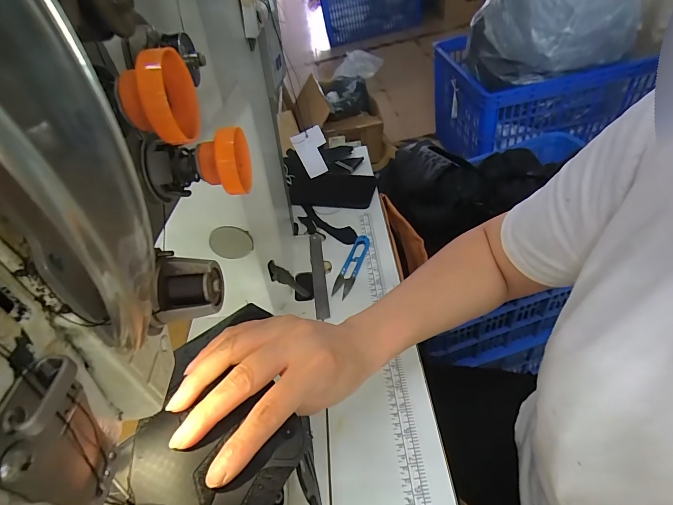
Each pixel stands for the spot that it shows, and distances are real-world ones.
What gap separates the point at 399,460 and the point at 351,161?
531 millimetres

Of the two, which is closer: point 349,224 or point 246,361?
point 246,361

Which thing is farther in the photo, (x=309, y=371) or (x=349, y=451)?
(x=349, y=451)

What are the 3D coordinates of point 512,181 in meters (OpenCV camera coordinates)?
(0.364, -0.147, 0.731)

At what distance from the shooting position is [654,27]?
1.227m

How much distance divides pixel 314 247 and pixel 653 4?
4.770 feet

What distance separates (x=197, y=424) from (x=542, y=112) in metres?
1.614

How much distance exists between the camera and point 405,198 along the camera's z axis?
0.647 m

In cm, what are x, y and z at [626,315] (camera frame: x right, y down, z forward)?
(17.8, 3.9, 21.7)

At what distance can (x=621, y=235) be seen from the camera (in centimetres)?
23.6

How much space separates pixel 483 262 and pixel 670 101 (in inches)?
7.87

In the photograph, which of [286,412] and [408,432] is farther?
[408,432]

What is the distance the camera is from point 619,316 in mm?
223

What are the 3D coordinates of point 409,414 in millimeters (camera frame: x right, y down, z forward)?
(77, 170, 372)

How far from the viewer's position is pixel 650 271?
0.697 ft

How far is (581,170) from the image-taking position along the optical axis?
271 millimetres

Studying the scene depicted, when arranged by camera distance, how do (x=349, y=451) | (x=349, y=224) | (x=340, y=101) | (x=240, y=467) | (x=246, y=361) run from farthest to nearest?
(x=340, y=101) > (x=349, y=224) > (x=349, y=451) > (x=246, y=361) > (x=240, y=467)

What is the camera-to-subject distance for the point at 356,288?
49.6cm

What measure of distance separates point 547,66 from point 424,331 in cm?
137.4

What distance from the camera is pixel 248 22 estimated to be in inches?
12.19

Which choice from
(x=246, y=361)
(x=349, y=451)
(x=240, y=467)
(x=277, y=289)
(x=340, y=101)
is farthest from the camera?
(x=340, y=101)

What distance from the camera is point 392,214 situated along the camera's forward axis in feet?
2.157

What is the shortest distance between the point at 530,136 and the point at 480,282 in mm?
1359
